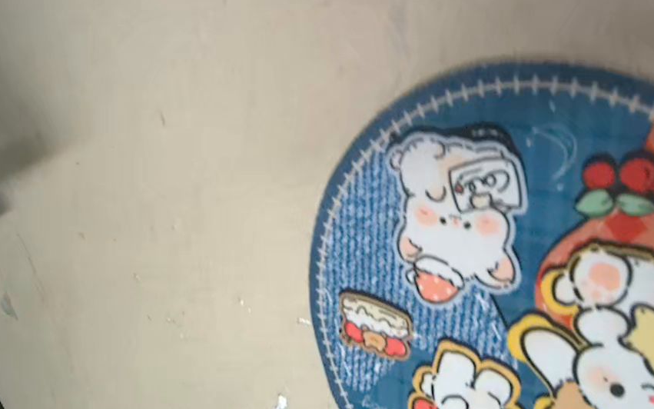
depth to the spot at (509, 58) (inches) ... 6
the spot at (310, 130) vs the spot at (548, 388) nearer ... spot at (548, 388)
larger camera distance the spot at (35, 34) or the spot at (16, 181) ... spot at (16, 181)
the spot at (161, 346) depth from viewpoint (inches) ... 12
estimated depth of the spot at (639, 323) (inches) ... 5
